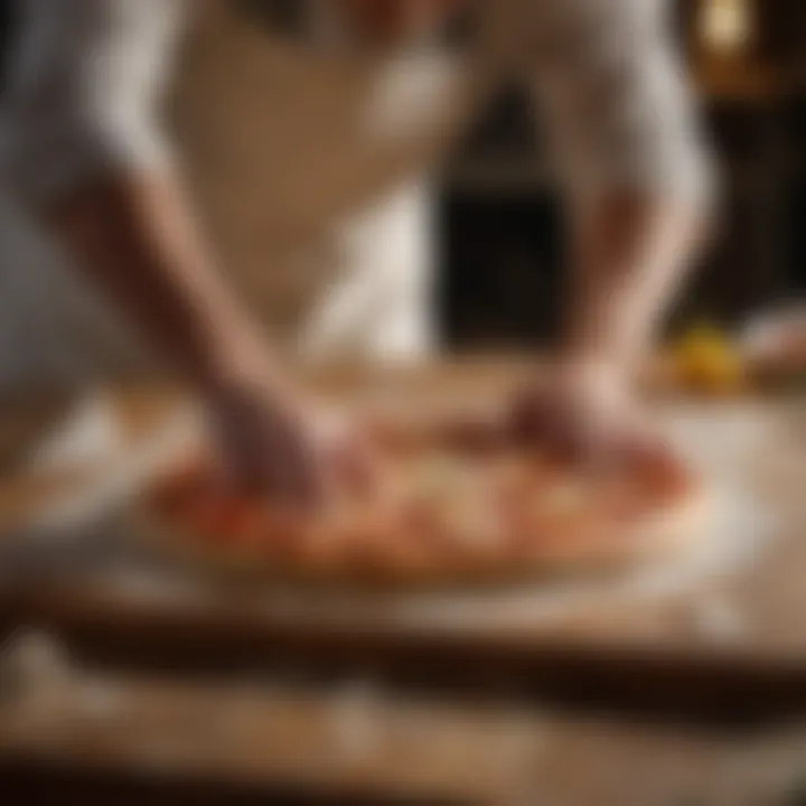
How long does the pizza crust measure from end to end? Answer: 0.36 metres
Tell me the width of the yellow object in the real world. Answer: 0.06 metres
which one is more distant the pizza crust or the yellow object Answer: the yellow object
